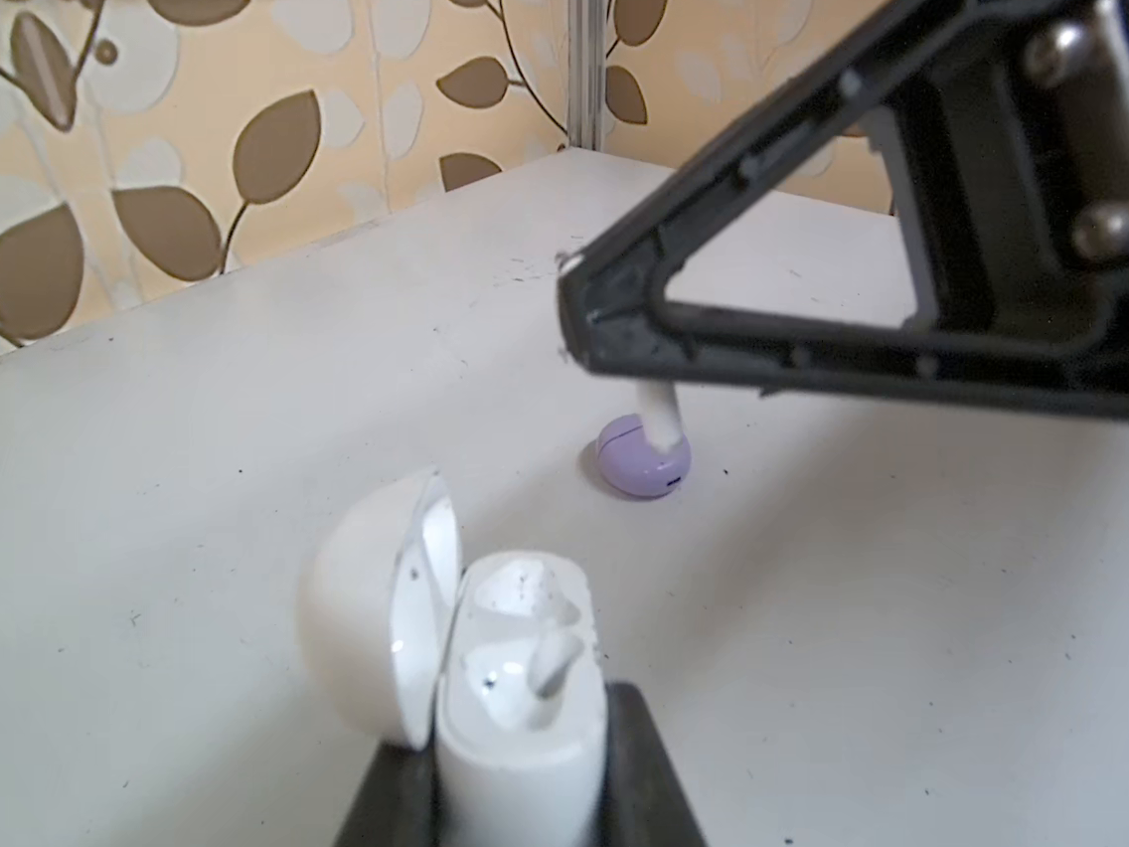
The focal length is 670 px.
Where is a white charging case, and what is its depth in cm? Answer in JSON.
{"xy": [447, 659], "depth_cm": 8.3}
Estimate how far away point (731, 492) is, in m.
0.34
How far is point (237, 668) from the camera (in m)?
0.27
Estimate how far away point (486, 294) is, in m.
0.54
